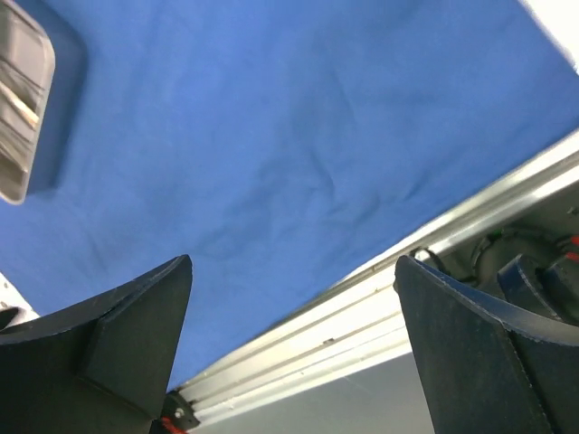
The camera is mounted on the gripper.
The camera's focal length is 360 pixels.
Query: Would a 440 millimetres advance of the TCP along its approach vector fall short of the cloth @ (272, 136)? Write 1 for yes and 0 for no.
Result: 0
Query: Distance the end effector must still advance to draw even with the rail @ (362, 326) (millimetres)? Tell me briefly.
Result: 72 millimetres.
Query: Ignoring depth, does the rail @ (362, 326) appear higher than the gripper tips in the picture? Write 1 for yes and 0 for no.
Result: 0.
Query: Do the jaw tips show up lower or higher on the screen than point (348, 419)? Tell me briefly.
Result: The jaw tips are higher in the photo.
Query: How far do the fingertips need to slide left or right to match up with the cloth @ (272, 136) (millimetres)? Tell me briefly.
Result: Around 21 millimetres to the left.
